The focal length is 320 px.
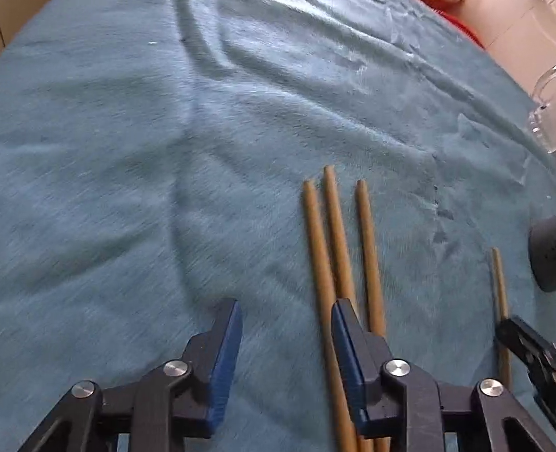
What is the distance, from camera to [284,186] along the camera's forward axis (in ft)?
0.512

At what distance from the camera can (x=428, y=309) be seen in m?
0.167

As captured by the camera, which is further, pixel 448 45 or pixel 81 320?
pixel 448 45

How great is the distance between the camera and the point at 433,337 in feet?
0.532

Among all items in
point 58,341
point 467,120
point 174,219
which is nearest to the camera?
point 58,341

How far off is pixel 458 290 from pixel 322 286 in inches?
4.18

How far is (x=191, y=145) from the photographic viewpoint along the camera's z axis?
144mm

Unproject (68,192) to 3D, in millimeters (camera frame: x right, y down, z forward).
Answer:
(-91, -15, 115)

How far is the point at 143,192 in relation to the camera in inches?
5.09

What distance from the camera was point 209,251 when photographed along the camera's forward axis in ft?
0.433

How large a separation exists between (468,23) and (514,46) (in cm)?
27.6

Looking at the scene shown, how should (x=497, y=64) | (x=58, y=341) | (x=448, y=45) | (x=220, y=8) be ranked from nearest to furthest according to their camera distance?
1. (x=58, y=341)
2. (x=220, y=8)
3. (x=448, y=45)
4. (x=497, y=64)

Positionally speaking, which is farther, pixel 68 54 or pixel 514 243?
pixel 514 243

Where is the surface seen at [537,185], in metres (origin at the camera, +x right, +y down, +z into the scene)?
(0.323, -0.051, 0.294)

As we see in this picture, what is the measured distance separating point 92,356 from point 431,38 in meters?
0.430

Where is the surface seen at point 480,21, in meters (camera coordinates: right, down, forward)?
(0.676, -0.692, 0.737)

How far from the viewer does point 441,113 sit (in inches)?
9.50

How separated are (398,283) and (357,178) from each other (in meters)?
0.064

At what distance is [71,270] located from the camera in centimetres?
10.7

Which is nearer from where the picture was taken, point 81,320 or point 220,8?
point 81,320

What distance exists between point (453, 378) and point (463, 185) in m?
0.146

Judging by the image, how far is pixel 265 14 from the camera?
0.652ft

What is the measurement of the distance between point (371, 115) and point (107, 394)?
0.210 meters
